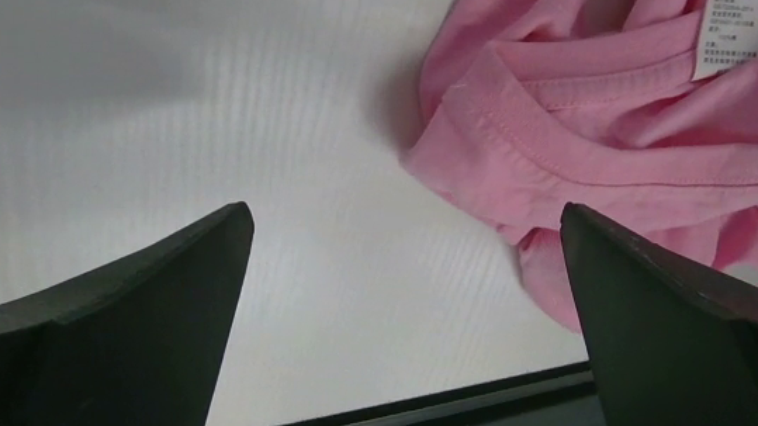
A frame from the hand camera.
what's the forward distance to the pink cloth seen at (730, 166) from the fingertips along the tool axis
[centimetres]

5.0 cm

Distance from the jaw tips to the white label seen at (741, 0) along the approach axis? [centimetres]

9.0 cm

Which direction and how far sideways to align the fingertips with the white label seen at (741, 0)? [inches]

right by 5.1 in

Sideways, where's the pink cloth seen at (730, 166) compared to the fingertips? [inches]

right by 5.1 in

